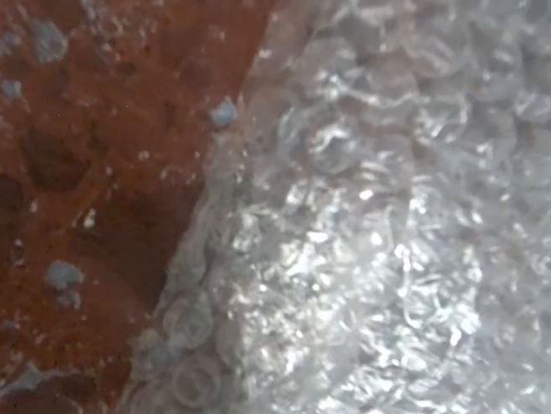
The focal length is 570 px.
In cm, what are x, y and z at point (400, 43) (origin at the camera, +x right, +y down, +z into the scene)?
(1.9, -2.5, 10.0)

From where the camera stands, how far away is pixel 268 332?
10.9cm

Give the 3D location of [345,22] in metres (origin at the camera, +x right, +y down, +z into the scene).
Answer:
(0.010, -0.027, 0.095)

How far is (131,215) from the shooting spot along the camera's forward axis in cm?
9.3

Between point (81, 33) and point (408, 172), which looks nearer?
point (81, 33)

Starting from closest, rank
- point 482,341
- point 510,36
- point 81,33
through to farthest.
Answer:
point 81,33 < point 510,36 < point 482,341

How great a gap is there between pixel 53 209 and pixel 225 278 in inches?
1.29

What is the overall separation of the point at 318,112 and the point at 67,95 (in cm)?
4.2

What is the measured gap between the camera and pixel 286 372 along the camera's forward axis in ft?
0.372

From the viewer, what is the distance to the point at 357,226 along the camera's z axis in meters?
0.108

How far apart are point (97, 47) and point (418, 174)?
0.196 feet

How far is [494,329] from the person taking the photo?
0.126 m

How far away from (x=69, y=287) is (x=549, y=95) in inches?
3.50

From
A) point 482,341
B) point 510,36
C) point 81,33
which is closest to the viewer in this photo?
point 81,33

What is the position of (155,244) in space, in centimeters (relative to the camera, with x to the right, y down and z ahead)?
(-2.1, 0.6, 9.6)

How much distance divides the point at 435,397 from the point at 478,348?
12 mm

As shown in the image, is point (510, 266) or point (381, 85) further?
point (510, 266)

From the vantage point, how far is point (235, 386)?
111 millimetres

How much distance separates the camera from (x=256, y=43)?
0.091 m

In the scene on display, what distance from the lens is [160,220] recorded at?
0.312ft

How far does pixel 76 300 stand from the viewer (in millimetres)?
95

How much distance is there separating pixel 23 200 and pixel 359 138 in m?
0.058

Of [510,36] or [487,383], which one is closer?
[510,36]
